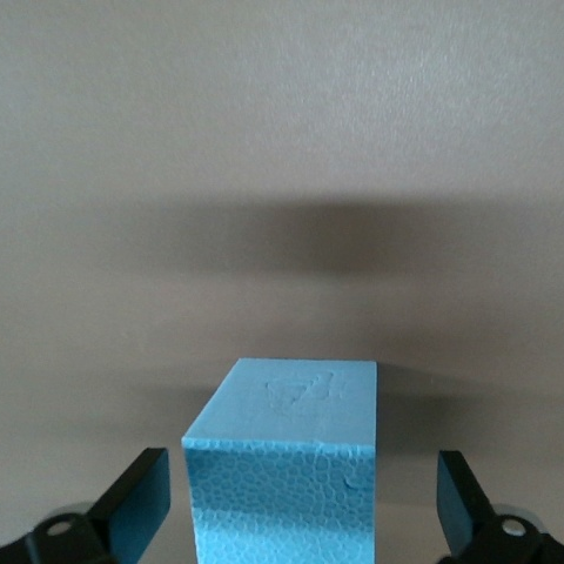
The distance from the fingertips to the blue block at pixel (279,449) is 3.7 centimetres.
